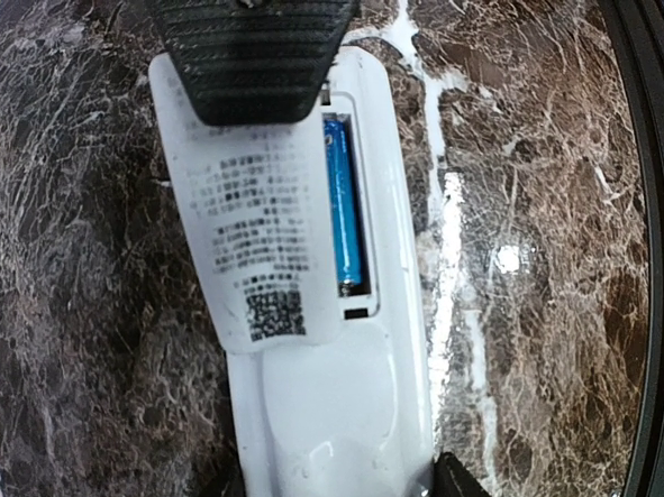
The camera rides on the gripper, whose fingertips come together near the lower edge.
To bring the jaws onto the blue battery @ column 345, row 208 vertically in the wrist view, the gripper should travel 6.4cm up.
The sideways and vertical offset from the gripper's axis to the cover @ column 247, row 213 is 1.6cm to the left and 7.1cm up.
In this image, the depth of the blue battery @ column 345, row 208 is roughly 9.0cm.
